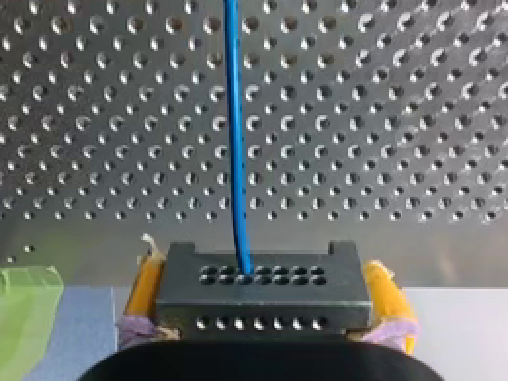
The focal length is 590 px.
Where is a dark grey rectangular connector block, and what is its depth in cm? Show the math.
Location: (301, 299)
Edges: (159, 291), (366, 291)
Size in the image = 366 - 159 = 207 px
True size: about 3.9 cm
Depth = focal length * true size / size in the image = 590 * 3.9 / 207 = 11.1 cm
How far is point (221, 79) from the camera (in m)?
0.316
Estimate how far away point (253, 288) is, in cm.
11.1
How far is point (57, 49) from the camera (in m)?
0.311
